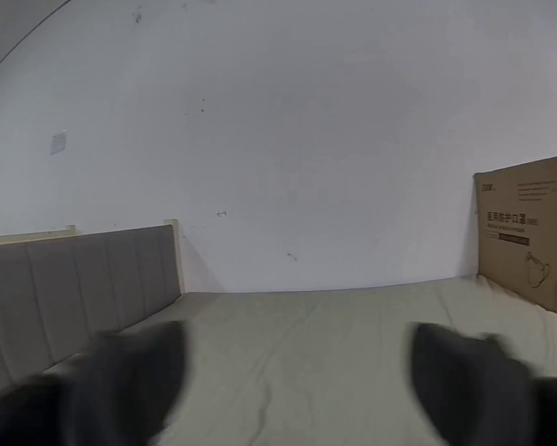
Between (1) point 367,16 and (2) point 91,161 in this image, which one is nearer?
(1) point 367,16

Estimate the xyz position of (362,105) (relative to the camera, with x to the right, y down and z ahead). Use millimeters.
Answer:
(395, -557, 1139)

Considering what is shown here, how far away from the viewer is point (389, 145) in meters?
1.13

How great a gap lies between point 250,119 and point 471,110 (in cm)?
113.9

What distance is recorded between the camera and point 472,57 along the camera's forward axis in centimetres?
98.8

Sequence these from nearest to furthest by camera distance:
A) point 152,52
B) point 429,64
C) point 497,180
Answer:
point 497,180
point 429,64
point 152,52

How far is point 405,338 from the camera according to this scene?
0.64 meters

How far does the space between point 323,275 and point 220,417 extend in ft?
2.87

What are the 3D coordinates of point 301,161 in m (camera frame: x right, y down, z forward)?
(0.104, -0.287, 1.213)

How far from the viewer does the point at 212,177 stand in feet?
4.26

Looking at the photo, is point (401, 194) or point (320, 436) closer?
point (320, 436)

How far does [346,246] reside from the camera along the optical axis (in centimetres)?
119.8

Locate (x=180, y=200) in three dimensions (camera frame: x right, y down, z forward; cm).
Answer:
(-51.2, -11.4, 133.8)

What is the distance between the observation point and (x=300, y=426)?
0.39 metres

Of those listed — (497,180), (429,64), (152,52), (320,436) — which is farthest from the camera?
(152,52)

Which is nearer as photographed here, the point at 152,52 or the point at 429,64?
the point at 429,64

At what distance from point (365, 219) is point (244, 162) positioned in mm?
635

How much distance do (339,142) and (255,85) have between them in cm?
52.0

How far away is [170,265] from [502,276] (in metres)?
1.51

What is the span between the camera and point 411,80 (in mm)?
1079

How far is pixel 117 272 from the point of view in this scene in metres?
0.86

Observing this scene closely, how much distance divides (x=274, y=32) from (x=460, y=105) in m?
1.05

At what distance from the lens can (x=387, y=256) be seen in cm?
116.4
